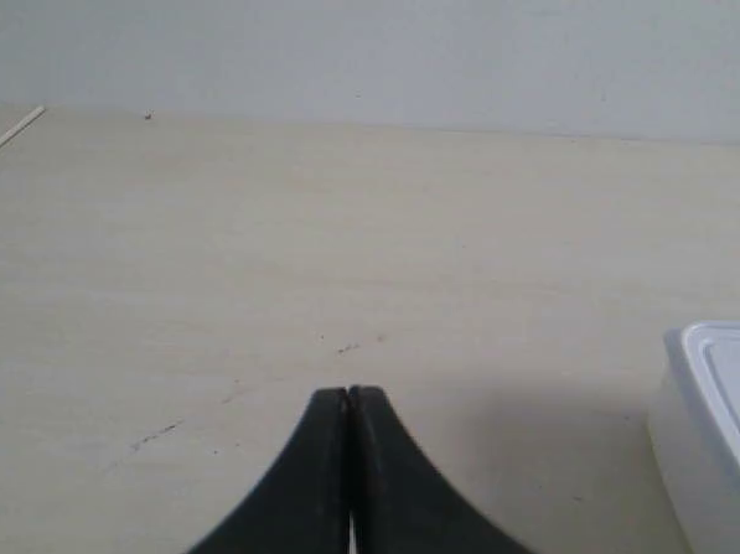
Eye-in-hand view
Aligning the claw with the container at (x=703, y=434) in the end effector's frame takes one hundred fifty-two millimetres to the right and eighty-five millimetres down.
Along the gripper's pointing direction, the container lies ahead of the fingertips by one hundred twenty millimetres.
